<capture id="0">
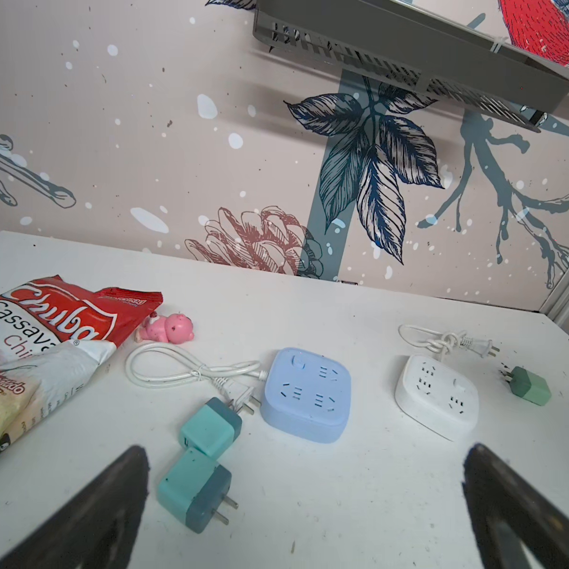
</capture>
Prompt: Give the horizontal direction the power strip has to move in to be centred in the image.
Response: left

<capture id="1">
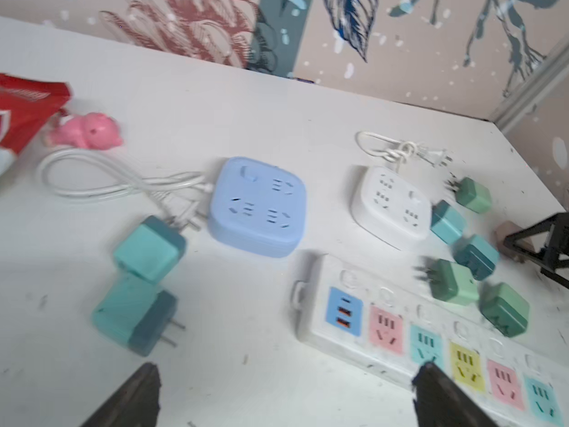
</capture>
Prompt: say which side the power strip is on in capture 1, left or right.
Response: right

